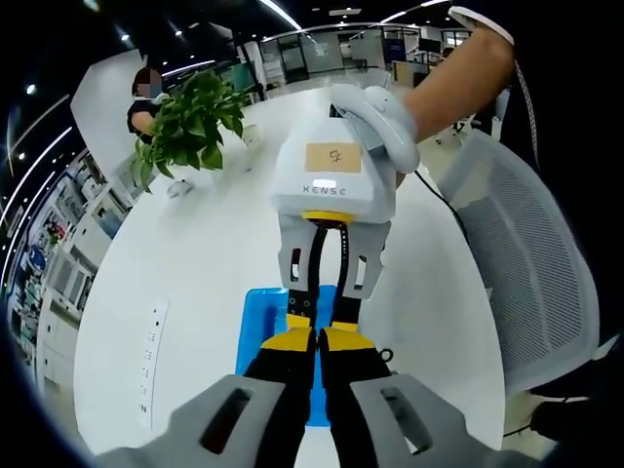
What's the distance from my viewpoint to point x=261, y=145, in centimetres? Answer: roughly 69.3 centimetres
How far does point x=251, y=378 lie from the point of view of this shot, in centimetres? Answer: roughly 5.5 centimetres
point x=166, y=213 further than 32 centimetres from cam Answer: yes
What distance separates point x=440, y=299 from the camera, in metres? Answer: roughly 0.245 metres
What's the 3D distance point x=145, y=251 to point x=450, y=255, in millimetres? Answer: roughly 744 millimetres
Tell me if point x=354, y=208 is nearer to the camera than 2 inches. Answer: no
